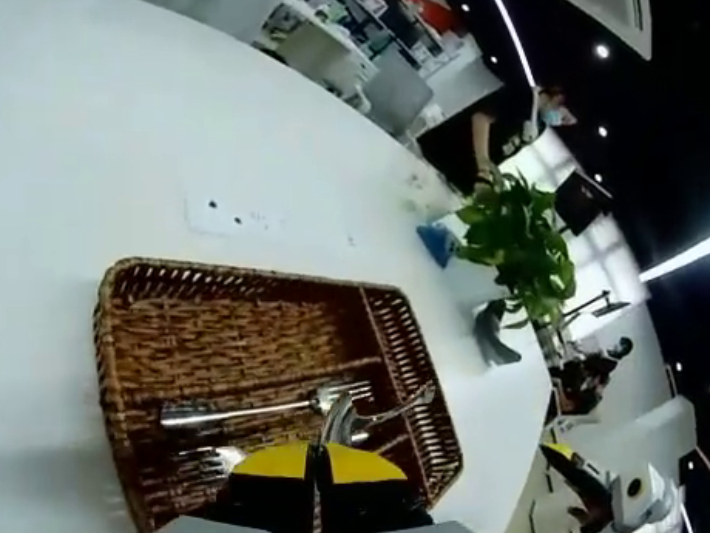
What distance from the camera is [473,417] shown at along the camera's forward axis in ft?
1.73

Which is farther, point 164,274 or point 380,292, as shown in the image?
point 380,292

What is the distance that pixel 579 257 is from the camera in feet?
13.72

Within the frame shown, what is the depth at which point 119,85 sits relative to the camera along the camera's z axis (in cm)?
27.4

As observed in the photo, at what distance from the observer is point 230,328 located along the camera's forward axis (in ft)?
0.81

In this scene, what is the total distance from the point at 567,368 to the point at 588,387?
1.079ft

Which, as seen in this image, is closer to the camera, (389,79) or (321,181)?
(321,181)

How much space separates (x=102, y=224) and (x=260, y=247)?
0.17 metres

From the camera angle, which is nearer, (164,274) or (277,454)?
(277,454)

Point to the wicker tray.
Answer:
(125, 402)

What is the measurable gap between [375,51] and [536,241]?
143.74 inches

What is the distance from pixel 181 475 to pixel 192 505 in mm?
23

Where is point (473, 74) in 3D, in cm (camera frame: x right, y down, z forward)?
(200.5, -313.4, 444.5)

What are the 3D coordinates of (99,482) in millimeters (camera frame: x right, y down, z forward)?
(-149, 128, 116)

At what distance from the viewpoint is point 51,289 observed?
14.8 centimetres

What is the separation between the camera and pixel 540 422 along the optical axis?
96.5 cm

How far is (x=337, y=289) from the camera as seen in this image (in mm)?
325

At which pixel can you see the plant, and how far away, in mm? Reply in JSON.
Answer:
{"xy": [517, 237], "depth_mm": 593}

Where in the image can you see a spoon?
(352, 420)

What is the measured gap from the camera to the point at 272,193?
0.40 meters
